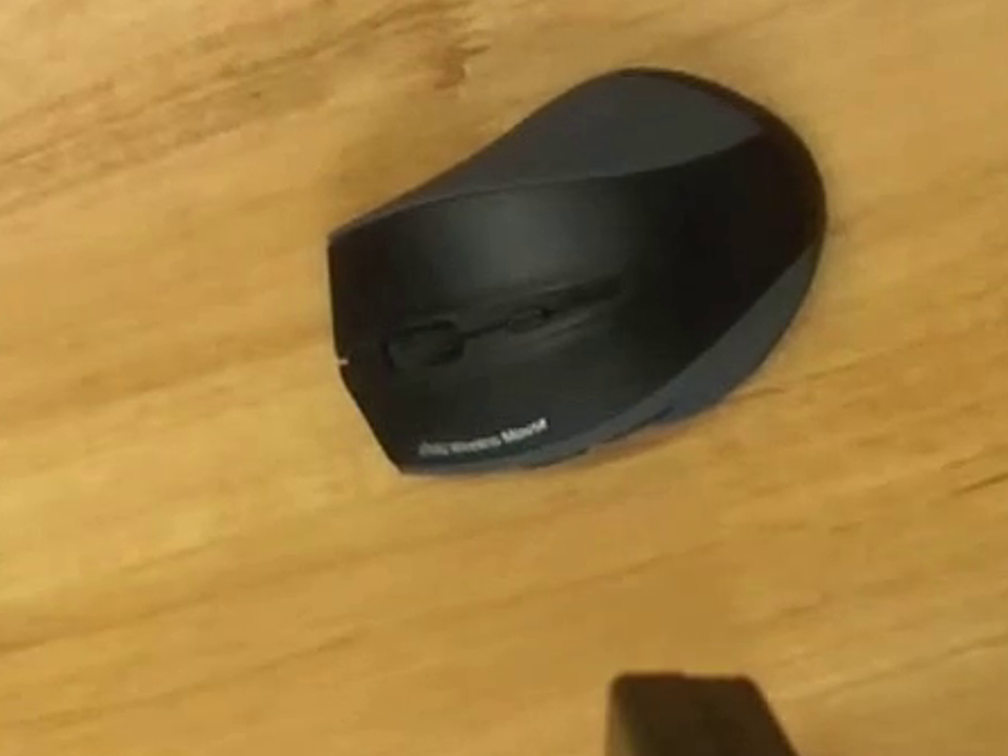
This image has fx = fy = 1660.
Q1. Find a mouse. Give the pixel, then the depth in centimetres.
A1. column 583, row 265, 31.9 centimetres

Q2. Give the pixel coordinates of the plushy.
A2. I can't see the plushy here.

